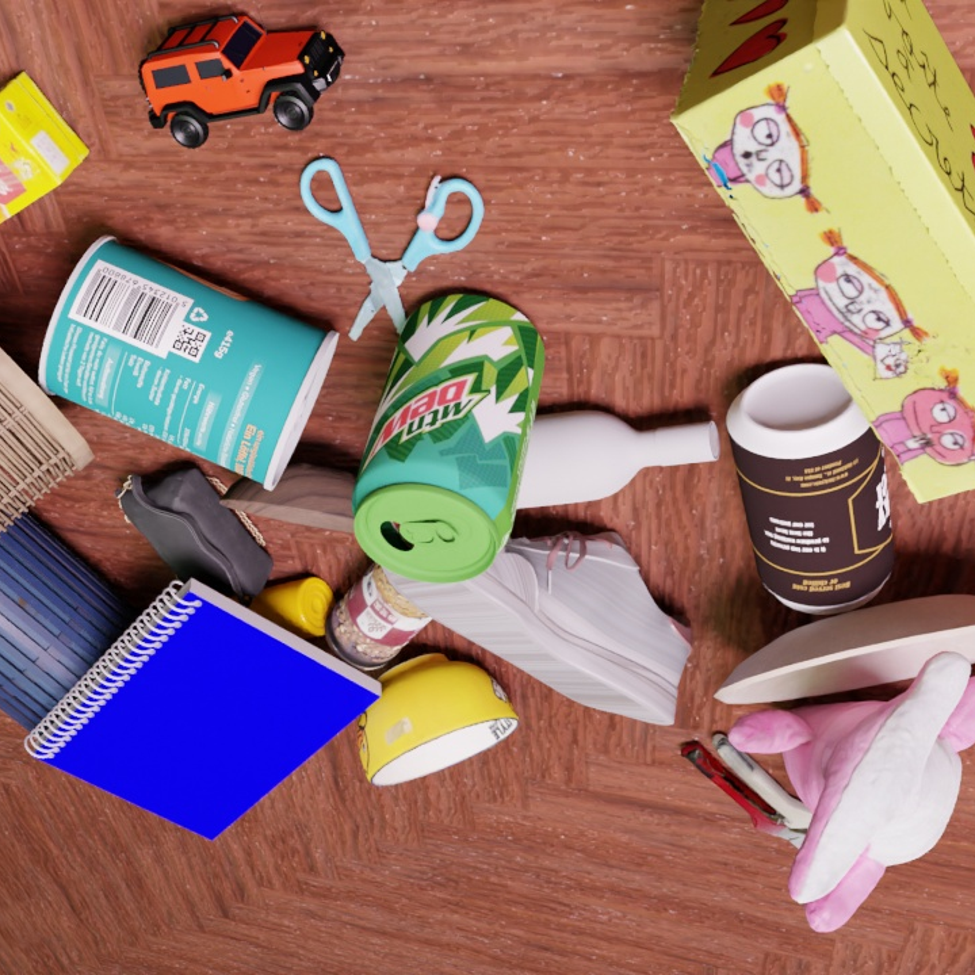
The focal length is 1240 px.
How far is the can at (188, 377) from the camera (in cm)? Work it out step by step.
Edge pixels: (56, 305), (309, 413)
Real size ≈ 16.0 cm
Size in pixels = sqrt((309 - 56)^2 + (413 - 305)^2) = 275 px
Distance from the camera = focal length * real size / size in pixels = 1240 * 16.0 / 275 = 72.1 cm
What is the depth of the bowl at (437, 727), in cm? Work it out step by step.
Edge pixels: (358, 754), (506, 693)
Real size ≈ 11.6 cm
Size in pixels = sqrt((506 - 358)^2 + (754 - 693)^2) = 160 px
Distance from the camera = focal length * real size / size in pixels = 1240 * 11.6 / 160 = 89.9 cm
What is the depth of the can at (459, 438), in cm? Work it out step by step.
Edge pixels: (488, 295), (412, 580)
Real size ≈ 15.7 cm
Size in pixels = sqrt((488 - 412)^2 + (580 - 295)^2) = 295 px
Distance from the camera = focal length * real size / size in pixels = 1240 * 15.7 / 295 = 66.0 cm
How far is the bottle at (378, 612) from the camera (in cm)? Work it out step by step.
Edge pixels: (338, 656), (400, 594)
Real size ≈ 6.1 cm
Size in pixels = sqrt((400 - 338)^2 + (656 - 594)^2) = 88 px
Distance from the camera = focal length * real size / size in pixels = 1240 * 6.1 / 88 = 86.0 cm
